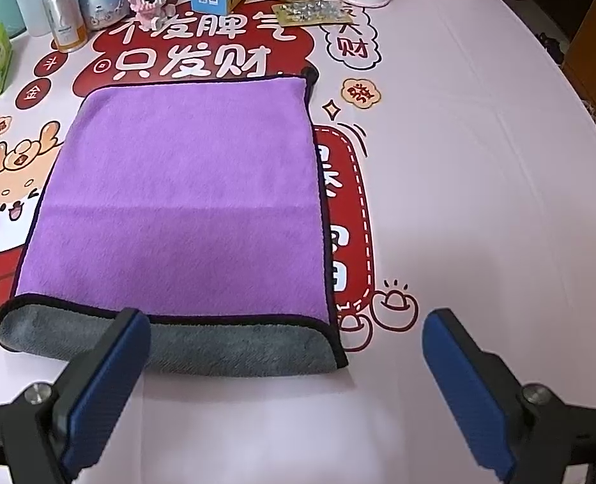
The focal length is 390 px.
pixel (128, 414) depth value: 0.263 m
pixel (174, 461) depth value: 0.251 m
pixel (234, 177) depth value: 0.369 m
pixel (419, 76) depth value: 0.479 m
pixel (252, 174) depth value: 0.371 m
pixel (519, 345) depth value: 0.314 m
